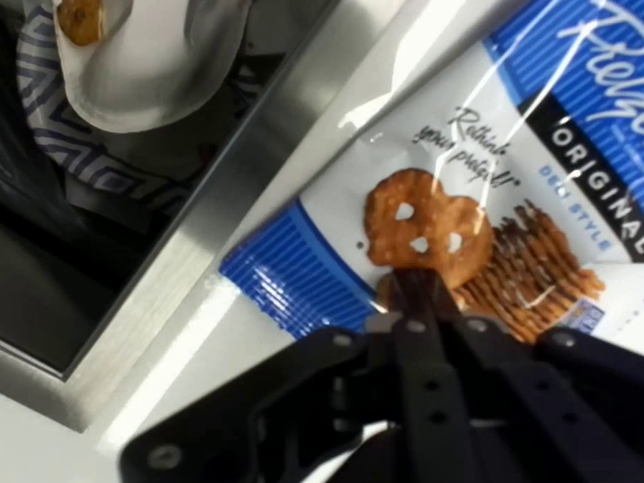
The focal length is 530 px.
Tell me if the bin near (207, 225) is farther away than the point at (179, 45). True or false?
false
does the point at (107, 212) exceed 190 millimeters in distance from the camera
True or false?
true
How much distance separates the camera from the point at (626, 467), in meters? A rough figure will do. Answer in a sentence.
From the viewpoint of this photo, the point at (626, 467) is 0.07 meters away.
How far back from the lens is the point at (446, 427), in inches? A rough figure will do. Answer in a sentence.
The point at (446, 427) sits 3 inches from the camera.
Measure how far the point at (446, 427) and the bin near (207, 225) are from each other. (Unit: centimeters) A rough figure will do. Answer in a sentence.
A straight line from the point at (446, 427) to the bin near (207, 225) would be 12 centimeters long.
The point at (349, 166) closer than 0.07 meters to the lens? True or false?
false
